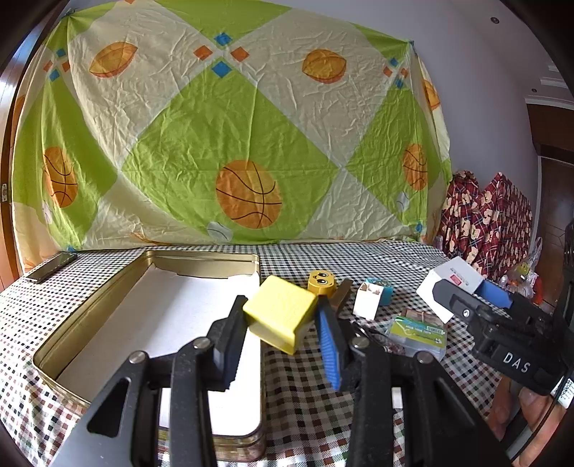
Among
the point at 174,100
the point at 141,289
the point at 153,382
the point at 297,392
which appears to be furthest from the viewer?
the point at 174,100

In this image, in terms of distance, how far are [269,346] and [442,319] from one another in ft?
0.56

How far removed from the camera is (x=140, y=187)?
413 millimetres

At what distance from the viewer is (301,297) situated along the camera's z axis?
0.341 feet

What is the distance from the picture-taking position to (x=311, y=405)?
14.6 centimetres

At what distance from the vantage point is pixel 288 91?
0.43 metres

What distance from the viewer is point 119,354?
156 millimetres

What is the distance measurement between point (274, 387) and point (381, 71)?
810mm

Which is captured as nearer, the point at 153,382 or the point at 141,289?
the point at 153,382

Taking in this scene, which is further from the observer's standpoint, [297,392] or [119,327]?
[119,327]

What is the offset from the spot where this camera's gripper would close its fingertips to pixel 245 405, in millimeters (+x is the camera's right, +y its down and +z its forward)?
(-27, 91, 7)

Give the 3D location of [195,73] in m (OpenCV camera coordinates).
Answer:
(-0.192, -0.387, 0.354)

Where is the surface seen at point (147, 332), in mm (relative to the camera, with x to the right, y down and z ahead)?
(-150, 98, 200)

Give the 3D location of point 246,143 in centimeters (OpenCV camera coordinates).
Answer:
(-7.5, -22.6, 44.3)

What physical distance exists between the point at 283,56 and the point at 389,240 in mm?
605

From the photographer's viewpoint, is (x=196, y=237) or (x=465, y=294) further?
(x=196, y=237)

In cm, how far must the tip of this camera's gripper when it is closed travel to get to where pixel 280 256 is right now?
35.4

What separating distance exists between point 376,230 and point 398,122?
1.179 feet

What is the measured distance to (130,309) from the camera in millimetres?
230

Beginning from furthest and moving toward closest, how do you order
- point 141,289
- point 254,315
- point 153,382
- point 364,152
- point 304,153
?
point 364,152 → point 304,153 → point 141,289 → point 254,315 → point 153,382

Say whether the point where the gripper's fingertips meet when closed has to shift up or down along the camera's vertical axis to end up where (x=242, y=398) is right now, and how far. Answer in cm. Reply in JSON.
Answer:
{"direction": "down", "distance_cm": 8.9}

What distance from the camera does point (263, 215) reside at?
50.5cm

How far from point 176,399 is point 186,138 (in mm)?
479

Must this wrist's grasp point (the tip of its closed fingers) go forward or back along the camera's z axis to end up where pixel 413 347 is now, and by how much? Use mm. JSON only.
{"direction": "forward", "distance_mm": 52}

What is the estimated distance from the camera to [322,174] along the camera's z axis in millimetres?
518

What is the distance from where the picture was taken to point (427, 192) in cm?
61.8

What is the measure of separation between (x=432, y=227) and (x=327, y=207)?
0.51 meters
